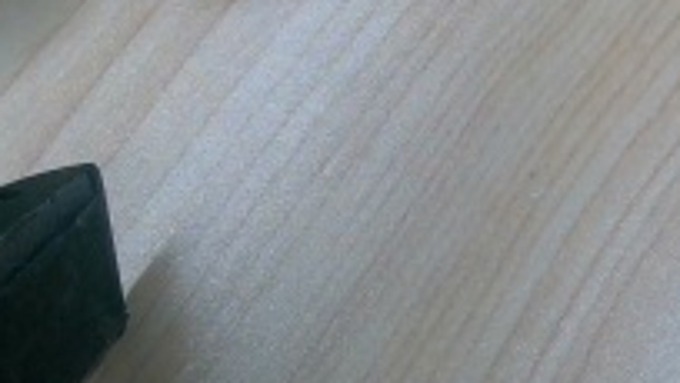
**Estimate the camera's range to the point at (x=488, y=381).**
0.090 meters

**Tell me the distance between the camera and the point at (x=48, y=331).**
0.073 meters

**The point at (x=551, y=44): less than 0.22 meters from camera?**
yes

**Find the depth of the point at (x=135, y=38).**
0.117 meters

